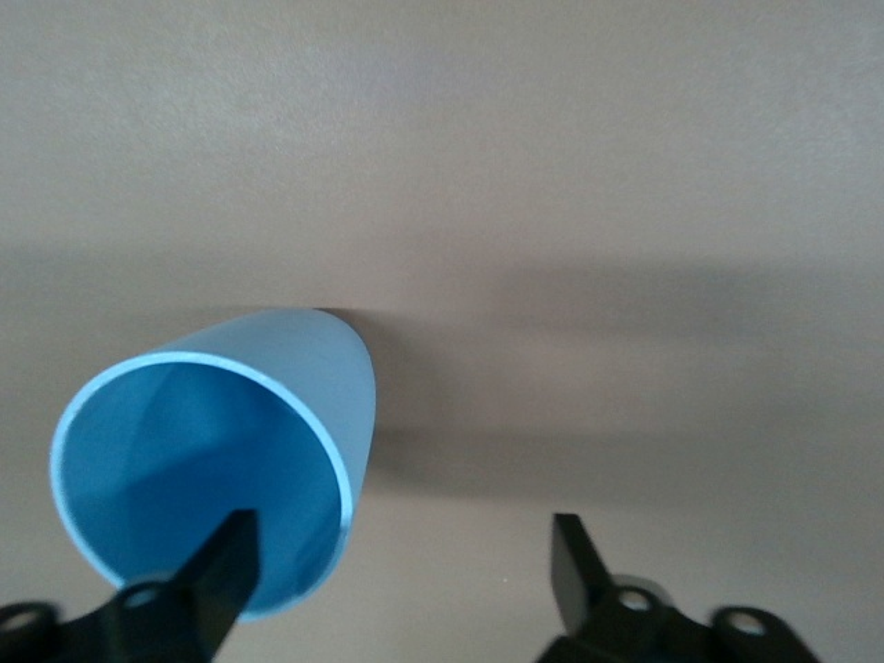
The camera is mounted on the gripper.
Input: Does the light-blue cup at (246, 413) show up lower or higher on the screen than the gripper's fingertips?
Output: Higher.
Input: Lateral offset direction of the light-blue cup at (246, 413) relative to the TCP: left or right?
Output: Left.
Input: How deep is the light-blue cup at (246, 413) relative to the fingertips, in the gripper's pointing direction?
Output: 0.064m.
